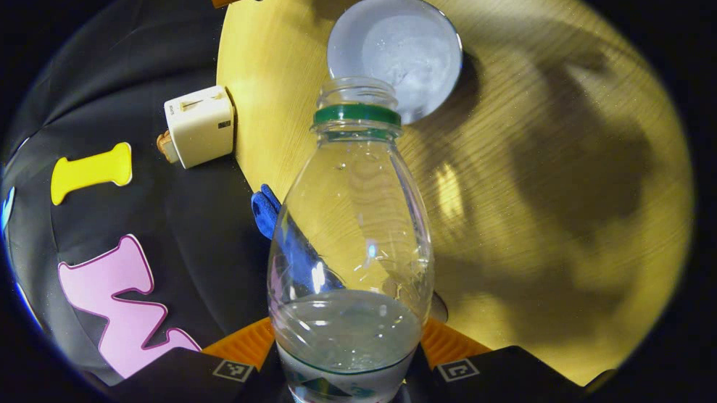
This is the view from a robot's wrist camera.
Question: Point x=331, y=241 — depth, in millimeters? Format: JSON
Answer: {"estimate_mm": 81}

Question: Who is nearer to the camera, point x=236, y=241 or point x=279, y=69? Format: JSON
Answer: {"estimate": "point x=279, y=69"}

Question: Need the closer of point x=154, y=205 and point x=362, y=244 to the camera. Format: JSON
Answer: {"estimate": "point x=362, y=244"}

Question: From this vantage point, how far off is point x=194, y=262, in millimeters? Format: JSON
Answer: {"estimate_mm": 379}

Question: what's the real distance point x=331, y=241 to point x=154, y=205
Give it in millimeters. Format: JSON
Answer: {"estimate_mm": 554}

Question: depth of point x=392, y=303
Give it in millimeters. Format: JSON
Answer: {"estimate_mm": 81}

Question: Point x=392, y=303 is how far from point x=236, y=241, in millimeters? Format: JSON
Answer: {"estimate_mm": 475}

